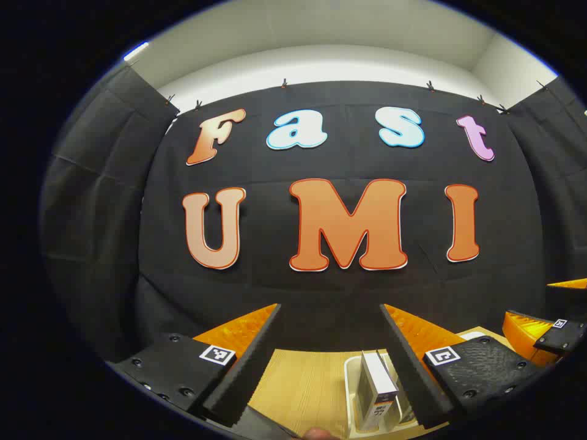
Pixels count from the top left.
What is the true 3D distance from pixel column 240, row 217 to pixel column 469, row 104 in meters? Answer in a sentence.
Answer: It comes to 1.308m.
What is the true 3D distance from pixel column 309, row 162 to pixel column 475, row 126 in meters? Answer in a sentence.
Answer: It comes to 0.834m.
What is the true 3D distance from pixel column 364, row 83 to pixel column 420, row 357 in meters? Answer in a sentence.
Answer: It comes to 1.011m.
